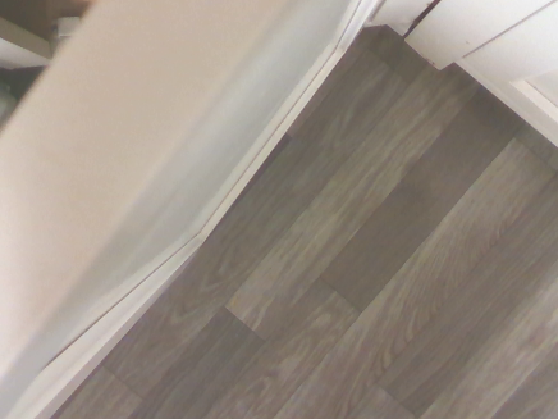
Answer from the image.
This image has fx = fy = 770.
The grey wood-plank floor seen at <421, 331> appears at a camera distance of 36 in.
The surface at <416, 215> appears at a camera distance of 35 in.
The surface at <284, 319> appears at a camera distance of 36 in.
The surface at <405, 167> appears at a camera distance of 35 in.
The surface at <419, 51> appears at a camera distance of 34 in.
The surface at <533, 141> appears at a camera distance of 35 in.
